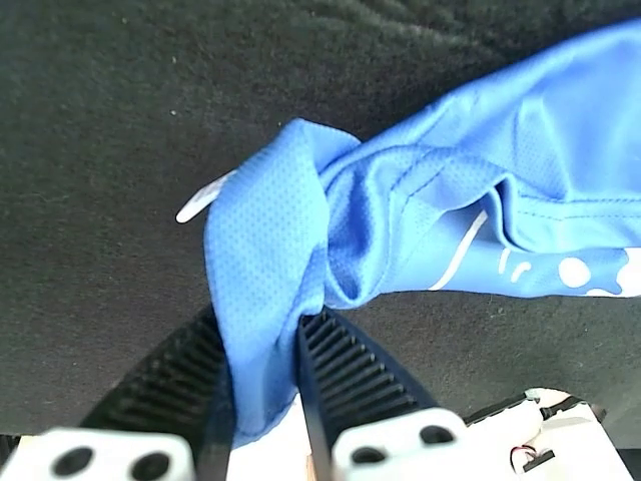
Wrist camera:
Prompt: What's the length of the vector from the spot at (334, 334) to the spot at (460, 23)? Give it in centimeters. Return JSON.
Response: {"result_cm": 10.7}

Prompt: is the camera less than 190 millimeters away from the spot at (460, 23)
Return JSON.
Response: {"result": true}

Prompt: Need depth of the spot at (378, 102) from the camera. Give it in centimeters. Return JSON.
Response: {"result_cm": 16.1}

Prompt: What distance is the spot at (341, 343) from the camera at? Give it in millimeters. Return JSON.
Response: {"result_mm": 103}

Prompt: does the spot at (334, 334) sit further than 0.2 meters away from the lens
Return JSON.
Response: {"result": false}

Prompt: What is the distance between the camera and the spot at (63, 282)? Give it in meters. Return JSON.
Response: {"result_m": 0.211}

